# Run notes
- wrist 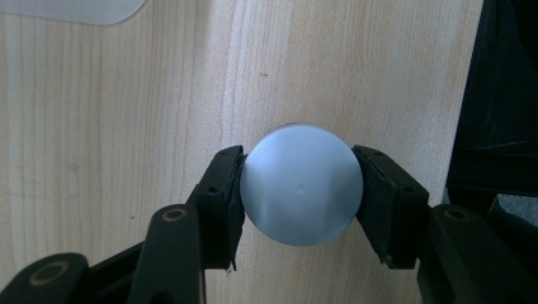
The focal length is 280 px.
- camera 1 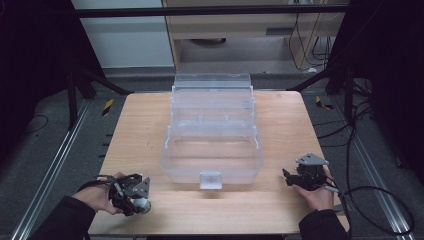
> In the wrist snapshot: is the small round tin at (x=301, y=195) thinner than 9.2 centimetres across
Yep
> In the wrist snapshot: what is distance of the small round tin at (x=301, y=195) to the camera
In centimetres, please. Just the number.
8.6
